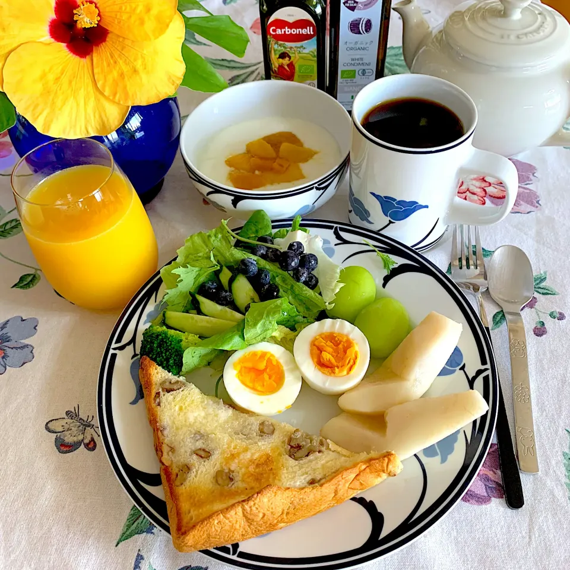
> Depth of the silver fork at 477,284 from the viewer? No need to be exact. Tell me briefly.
Estimated at 52 cm.
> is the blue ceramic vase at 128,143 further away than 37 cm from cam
yes
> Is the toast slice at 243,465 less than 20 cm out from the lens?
no
